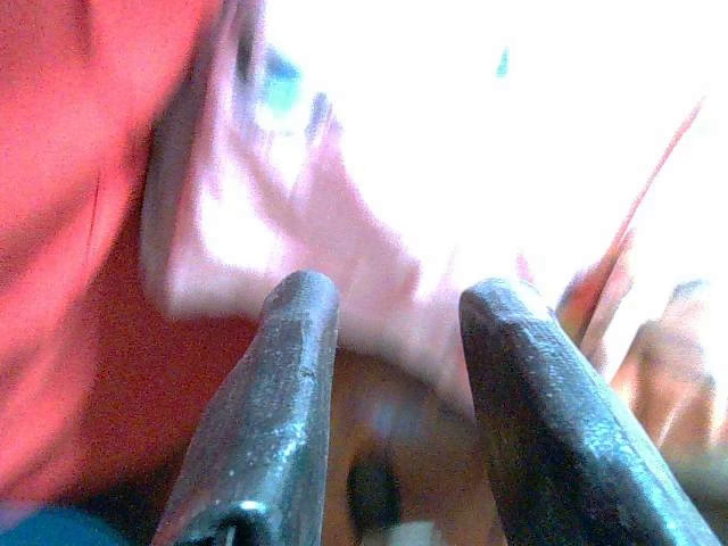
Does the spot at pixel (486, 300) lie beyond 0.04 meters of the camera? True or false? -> True.
